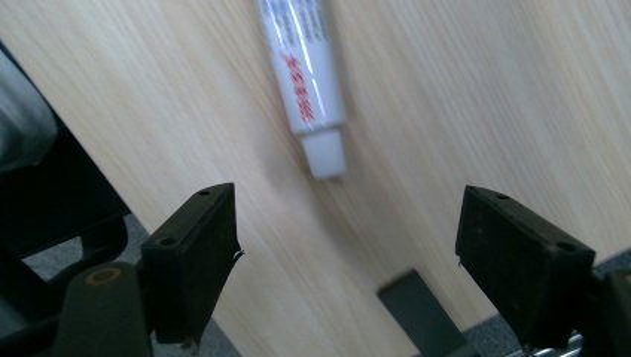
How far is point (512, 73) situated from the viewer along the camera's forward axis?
13.0cm

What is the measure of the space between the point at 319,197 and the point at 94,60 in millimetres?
107

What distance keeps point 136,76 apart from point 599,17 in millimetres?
184

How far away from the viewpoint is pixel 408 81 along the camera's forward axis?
13.1 cm

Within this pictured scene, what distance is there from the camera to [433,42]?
0.13 metres

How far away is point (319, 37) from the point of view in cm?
11.4

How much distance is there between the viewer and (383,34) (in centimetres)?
12.7

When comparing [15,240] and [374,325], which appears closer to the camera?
[374,325]

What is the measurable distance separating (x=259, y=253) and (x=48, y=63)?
117 mm

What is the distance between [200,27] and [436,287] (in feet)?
0.50

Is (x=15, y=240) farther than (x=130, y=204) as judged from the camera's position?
Yes

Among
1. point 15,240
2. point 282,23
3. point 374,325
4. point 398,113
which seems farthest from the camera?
point 15,240

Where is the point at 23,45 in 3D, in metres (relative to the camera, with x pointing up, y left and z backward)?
(0.053, 0.116, -0.128)

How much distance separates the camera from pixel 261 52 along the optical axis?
12.8cm

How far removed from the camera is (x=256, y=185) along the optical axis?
0.14m

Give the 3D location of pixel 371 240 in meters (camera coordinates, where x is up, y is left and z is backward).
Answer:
(-0.028, -0.025, -0.145)

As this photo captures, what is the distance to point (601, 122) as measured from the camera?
13.3 cm

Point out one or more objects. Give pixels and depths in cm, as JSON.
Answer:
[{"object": "tube", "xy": [305, 82], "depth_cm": 11.5}]
